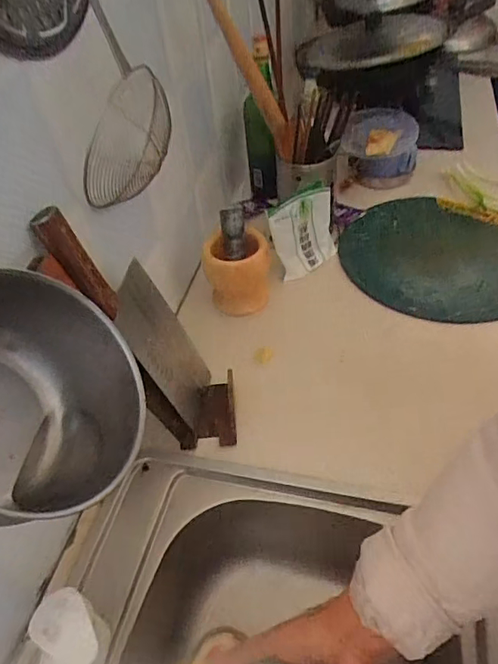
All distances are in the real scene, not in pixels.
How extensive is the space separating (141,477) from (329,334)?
0.424m

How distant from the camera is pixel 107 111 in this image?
48.0 centimetres

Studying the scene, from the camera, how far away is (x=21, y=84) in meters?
0.436

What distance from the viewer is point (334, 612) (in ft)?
1.375

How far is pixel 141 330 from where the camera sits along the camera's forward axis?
21.64 inches

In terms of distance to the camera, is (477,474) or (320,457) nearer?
(477,474)

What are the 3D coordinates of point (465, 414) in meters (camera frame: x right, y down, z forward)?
(0.405, 0.154, 0.947)

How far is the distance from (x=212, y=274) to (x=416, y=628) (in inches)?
19.80

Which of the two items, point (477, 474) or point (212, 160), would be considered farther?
point (212, 160)

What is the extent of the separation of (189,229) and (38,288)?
53.8 cm

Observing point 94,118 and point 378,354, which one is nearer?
point 94,118

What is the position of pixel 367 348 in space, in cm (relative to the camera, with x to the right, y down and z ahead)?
(21.3, 2.9, 90.9)

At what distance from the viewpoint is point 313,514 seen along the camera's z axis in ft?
1.909

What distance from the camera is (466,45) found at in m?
1.308

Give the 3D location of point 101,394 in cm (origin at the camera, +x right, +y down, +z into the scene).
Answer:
(-11.9, 5.0, 40.8)

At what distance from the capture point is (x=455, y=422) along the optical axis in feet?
3.125

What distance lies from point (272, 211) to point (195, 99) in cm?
26.8

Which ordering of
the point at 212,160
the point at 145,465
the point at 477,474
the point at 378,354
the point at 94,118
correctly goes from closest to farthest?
the point at 477,474, the point at 94,118, the point at 145,465, the point at 378,354, the point at 212,160

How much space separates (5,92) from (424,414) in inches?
32.78

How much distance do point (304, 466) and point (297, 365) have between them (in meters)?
0.202

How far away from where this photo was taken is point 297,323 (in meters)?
0.860

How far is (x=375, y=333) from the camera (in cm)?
89.7

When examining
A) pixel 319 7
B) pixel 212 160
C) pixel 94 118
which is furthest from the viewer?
pixel 319 7
